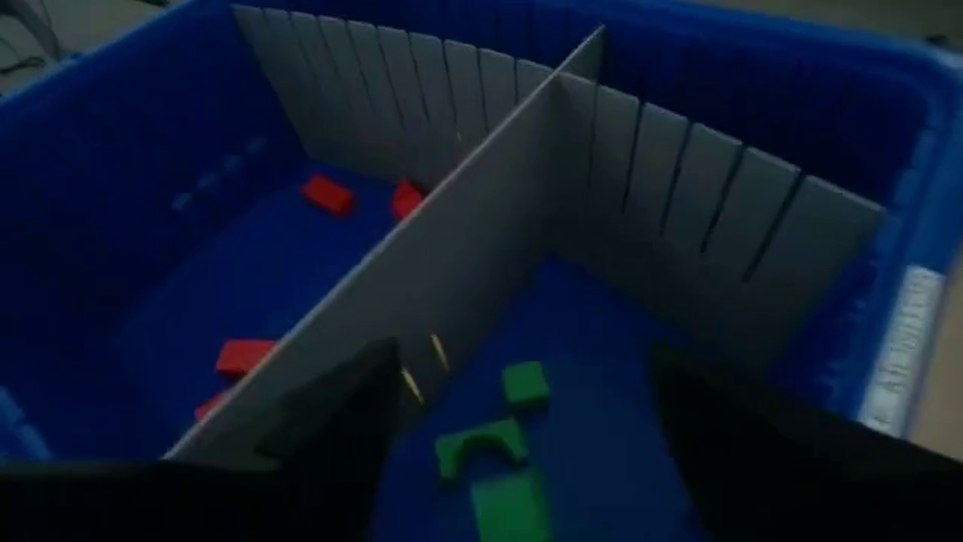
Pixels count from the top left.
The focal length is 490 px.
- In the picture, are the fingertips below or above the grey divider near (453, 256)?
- below
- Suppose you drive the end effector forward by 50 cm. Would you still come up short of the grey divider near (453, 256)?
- no
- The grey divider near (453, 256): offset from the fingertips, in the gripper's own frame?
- 3.1 cm left, 3.9 cm down, 19.9 cm forward
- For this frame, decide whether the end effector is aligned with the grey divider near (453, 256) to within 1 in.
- no
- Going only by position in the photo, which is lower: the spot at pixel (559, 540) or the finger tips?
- the spot at pixel (559, 540)
